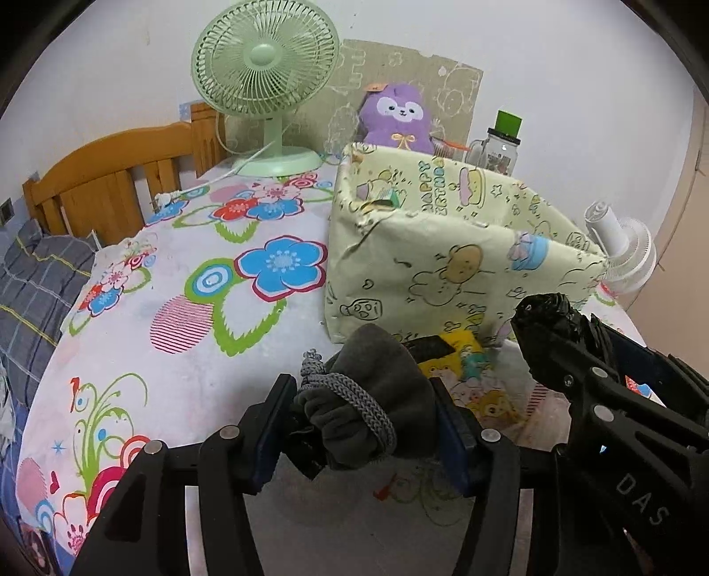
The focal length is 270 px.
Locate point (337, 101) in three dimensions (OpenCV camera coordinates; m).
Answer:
(-0.042, -0.441, 0.453)

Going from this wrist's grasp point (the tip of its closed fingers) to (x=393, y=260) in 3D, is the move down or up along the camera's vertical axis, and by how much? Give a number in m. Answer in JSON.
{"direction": "up", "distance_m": 0.057}

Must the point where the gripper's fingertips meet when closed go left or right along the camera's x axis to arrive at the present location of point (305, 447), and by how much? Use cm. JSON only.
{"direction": "left", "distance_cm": 1.8}

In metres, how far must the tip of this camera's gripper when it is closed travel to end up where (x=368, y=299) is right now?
0.043

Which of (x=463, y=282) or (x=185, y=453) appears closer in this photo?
(x=185, y=453)

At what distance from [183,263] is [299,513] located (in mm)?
232

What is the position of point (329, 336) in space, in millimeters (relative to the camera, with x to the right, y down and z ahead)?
(-19, 17, 178)

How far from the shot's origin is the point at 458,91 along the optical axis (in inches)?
16.85

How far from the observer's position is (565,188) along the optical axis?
0.577 m

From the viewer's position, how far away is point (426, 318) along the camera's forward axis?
0.157 m

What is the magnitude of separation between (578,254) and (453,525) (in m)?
0.172

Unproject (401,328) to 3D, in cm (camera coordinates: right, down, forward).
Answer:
(2.7, 1.1, 16.4)

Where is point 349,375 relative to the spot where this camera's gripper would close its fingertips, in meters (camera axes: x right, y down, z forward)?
(-0.003, -0.011, -0.035)

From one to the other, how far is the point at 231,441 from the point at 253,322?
0.128 meters

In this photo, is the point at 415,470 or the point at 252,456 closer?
the point at 252,456

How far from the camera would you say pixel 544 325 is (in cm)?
10.2

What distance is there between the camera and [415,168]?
0.743ft

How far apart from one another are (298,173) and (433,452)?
45.4 cm

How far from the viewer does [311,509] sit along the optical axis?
107 millimetres

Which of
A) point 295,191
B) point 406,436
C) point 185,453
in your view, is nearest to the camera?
point 185,453

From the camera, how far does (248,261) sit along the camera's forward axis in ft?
0.763

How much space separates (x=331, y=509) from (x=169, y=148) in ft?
2.339

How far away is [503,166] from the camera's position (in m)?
0.432

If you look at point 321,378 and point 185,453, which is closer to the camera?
point 185,453

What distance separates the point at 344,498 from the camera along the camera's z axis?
0.371 feet

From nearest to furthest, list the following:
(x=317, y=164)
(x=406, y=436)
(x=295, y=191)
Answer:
(x=406, y=436) < (x=295, y=191) < (x=317, y=164)

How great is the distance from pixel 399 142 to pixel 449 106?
0.207 meters
